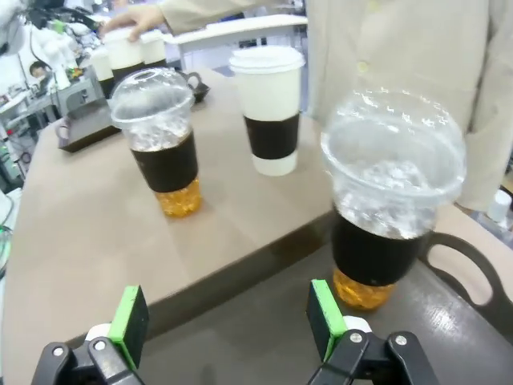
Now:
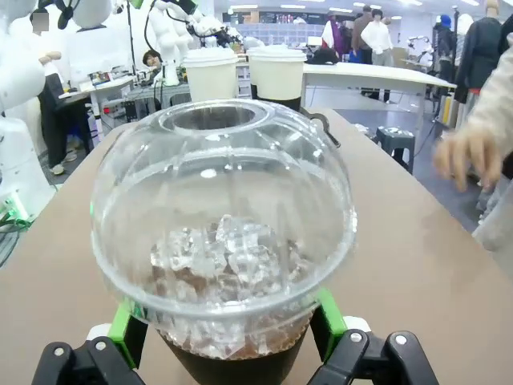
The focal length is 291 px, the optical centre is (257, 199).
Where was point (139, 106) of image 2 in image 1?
[40, 116]
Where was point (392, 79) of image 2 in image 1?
[260, 29]
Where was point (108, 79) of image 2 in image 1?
[7, 100]
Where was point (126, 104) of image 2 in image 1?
[29, 118]
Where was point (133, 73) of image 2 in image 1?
[27, 88]
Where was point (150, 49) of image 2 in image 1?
[36, 61]
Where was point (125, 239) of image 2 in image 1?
[130, 111]
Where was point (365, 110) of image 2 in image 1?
hidden
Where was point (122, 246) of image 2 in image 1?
[129, 113]
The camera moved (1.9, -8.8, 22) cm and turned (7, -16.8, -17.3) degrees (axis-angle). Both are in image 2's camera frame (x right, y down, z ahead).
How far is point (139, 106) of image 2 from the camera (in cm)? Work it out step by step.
Same point in image 1: (40, 116)
Lens distortion: too large to triangulate
Estimated depth ≈ 216.7 cm
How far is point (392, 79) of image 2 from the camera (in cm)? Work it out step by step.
Same point in image 1: (260, 29)
Lens distortion: too large to triangulate
Estimated depth ≈ 161.4 cm
